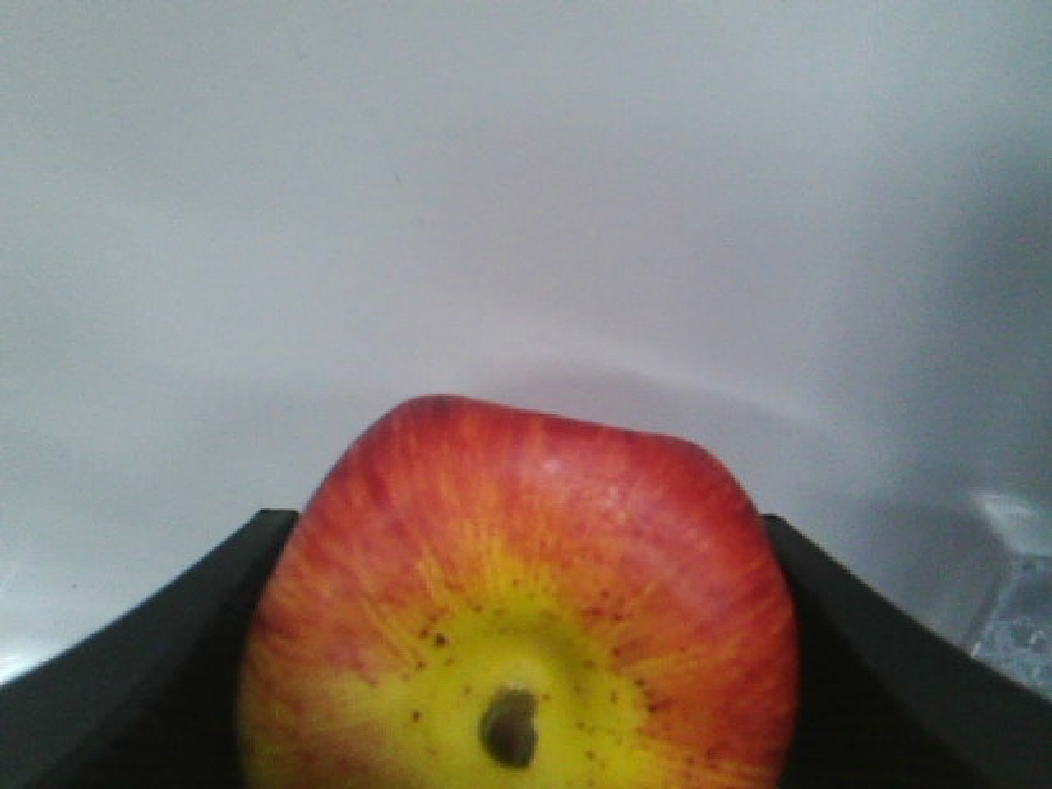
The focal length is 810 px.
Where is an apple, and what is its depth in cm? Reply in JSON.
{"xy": [513, 595], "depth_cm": 8.7}
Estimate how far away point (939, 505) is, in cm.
14.8
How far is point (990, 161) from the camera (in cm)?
12.7
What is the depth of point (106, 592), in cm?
15.5
